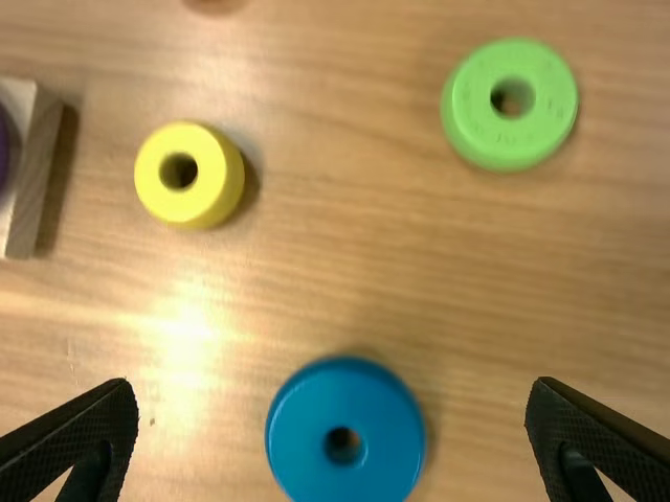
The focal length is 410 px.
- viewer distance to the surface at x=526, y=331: 6.9 inches.
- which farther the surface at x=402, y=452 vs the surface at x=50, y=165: The surface at x=50, y=165.
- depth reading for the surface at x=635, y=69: 6.8 inches.
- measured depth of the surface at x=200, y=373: 7.5 inches.
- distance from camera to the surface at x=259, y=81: 7.6 inches.
